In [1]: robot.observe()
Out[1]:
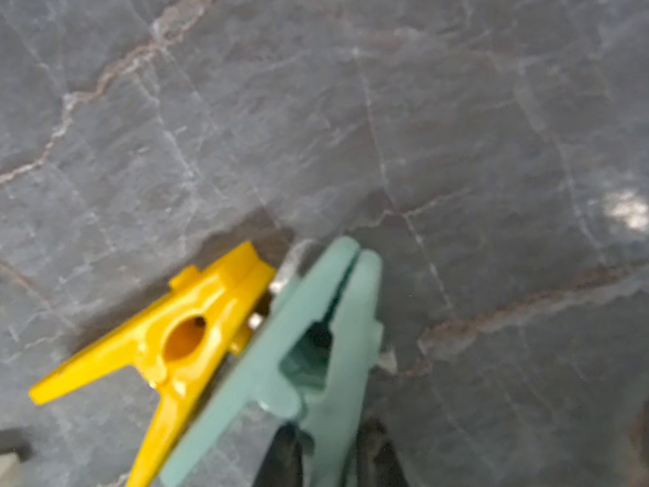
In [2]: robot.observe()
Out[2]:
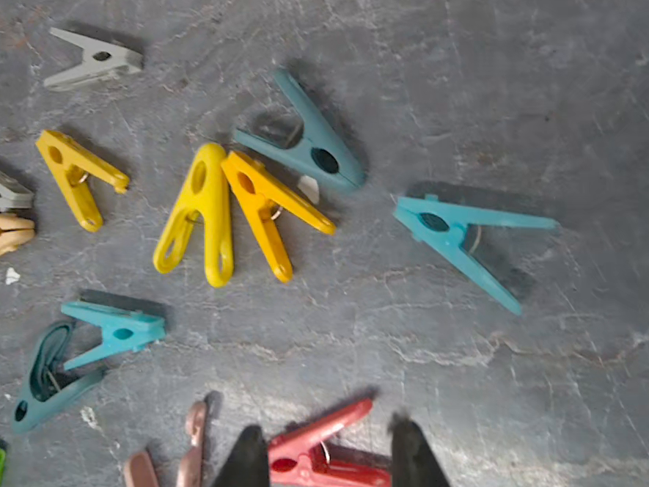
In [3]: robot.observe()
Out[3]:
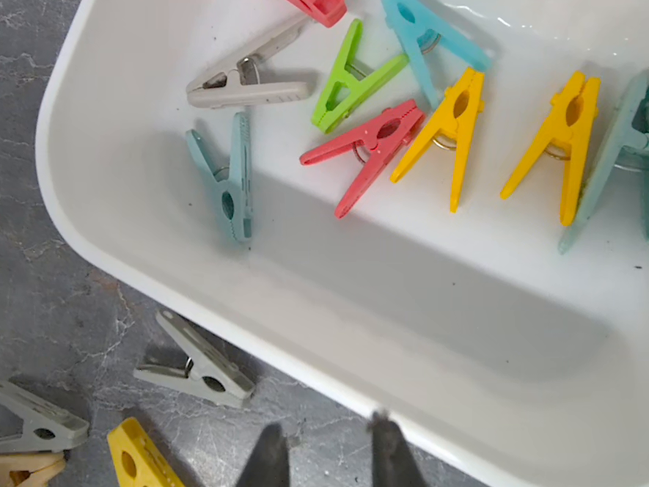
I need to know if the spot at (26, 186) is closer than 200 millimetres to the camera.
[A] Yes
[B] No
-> [B] No
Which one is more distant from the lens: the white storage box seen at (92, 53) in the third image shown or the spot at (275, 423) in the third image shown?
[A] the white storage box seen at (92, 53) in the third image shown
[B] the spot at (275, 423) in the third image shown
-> [B] the spot at (275, 423) in the third image shown
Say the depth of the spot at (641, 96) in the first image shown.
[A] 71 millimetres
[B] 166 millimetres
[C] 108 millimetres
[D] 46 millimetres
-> [A] 71 millimetres
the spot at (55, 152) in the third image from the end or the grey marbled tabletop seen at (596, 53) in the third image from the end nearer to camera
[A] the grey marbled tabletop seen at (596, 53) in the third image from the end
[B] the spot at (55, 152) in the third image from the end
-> [A] the grey marbled tabletop seen at (596, 53) in the third image from the end
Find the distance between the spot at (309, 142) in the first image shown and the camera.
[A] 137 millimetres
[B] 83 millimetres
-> [B] 83 millimetres
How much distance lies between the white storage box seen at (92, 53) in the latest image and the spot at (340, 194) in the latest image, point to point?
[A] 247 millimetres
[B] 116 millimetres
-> [B] 116 millimetres
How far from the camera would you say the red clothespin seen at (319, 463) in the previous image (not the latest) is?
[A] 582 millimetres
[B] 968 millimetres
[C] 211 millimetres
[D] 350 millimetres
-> [C] 211 millimetres
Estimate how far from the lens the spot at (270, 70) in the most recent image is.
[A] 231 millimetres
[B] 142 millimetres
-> [A] 231 millimetres
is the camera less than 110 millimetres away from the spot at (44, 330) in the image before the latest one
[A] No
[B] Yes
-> [A] No
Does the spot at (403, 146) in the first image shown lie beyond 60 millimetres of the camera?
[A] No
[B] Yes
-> [B] Yes
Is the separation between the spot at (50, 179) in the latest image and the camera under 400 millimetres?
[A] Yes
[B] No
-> [A] Yes
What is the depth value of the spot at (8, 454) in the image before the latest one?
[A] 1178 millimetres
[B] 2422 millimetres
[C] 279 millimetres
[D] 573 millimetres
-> [C] 279 millimetres
